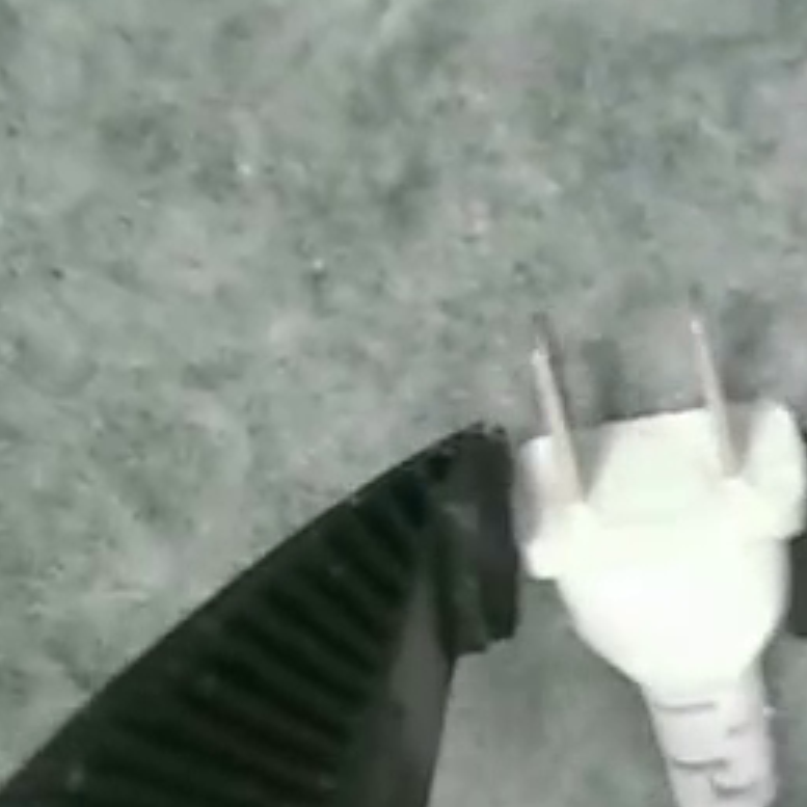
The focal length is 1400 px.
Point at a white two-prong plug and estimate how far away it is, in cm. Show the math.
Pixel: (662, 518)
Edge pixels: (521, 549), (787, 578)
Size in pixels = sqrt((787 - 521)^2 + (578 - 549)^2) = 268 px
True size ≈ 2.3 cm
Distance from the camera = focal length * true size / size in pixels = 1400 * 2.3 / 268 = 12.0 cm
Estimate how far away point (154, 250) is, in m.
0.132
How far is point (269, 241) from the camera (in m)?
0.128
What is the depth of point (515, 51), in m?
0.115
